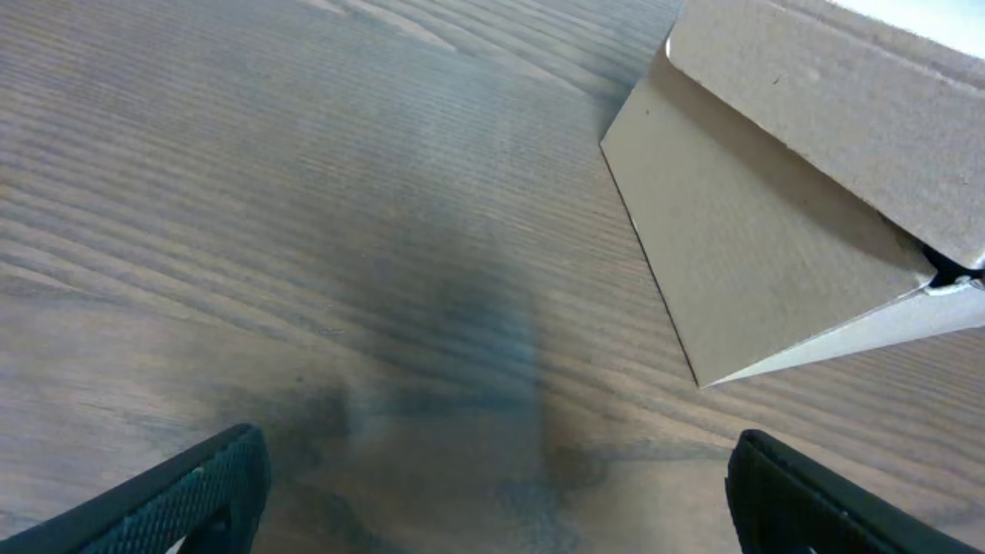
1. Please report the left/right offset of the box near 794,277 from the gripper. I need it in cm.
Maybe 9.8 cm right.
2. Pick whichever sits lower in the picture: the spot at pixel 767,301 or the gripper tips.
In the picture, the gripper tips appear lower than the spot at pixel 767,301.
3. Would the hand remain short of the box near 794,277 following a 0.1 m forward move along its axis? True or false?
False.
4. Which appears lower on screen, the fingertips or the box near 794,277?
In the photo, the fingertips appear lower than the box near 794,277.
